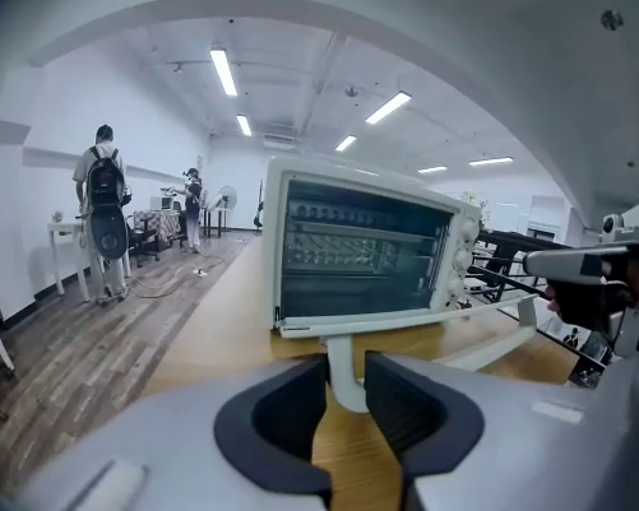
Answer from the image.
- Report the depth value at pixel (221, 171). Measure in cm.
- about 554.6 cm
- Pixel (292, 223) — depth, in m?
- about 0.300 m
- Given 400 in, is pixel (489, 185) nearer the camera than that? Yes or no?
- yes
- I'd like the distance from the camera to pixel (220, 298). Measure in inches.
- about 17.1 in
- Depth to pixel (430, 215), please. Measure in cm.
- about 33.1 cm
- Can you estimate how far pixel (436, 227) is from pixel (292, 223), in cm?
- about 28.4 cm
